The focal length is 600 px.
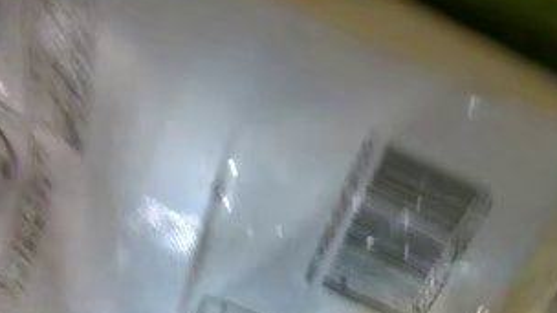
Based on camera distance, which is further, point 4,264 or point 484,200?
point 4,264

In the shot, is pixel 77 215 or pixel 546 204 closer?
pixel 546 204

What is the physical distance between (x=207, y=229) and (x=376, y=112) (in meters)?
0.03

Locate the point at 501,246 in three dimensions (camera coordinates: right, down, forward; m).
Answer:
(0.035, 0.014, 0.089)

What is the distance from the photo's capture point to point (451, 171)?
0.09 m

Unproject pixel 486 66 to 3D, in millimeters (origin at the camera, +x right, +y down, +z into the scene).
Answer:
(30, -13, 85)

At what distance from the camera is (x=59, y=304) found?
11.2 cm

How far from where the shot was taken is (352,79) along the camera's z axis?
0.286 ft

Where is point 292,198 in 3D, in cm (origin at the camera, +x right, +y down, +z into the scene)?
(0.2, 0.7, 9.3)

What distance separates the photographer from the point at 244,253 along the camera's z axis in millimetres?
98

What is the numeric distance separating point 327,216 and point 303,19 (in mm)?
30

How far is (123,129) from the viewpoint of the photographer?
10.1 cm

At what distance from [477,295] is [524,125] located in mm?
29

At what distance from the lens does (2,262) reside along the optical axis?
0.12 meters

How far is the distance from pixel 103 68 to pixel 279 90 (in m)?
0.03

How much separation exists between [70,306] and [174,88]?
0.149 feet

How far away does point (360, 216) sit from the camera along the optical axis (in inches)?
3.58

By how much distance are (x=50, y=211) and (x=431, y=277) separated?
6.8cm

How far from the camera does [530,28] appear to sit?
0.10 m

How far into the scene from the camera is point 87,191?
107 millimetres

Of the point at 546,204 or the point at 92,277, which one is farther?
the point at 92,277
